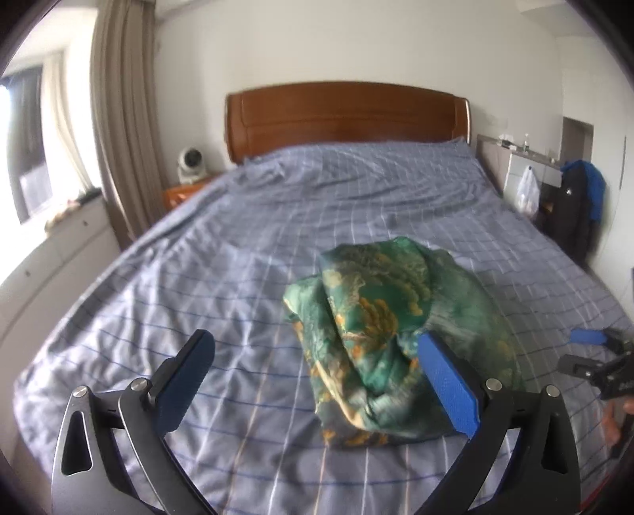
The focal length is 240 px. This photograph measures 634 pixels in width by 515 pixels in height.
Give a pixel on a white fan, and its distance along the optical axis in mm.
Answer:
(192, 163), 1682 mm

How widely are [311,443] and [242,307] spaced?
0.901 feet

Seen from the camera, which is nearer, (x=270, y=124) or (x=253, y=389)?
(x=253, y=389)

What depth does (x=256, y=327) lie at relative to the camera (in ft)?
1.282

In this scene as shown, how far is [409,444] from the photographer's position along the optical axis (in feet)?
0.638

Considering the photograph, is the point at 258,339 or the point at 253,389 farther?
the point at 258,339

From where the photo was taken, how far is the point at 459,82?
124.8 centimetres

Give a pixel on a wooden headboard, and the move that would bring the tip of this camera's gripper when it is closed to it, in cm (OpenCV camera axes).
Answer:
[345,115], offset (20.9, -104.9, 134.1)

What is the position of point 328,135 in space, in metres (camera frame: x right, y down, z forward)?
(0.092, -0.877, 1.541)

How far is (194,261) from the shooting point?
0.562 meters

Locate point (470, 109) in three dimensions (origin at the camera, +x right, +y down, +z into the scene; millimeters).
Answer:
(1222, -1198, 1354)

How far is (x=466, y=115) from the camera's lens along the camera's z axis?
1337 mm

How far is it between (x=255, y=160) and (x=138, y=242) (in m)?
1.114

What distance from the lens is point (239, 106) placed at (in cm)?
147.5

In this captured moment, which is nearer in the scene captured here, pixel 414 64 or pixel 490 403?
pixel 490 403

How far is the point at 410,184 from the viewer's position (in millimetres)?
1088

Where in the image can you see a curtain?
[119,119]

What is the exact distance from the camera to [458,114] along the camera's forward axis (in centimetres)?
134.8

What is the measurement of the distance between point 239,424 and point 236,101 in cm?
189.8

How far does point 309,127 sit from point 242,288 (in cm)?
144.4

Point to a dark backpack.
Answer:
(579, 206)
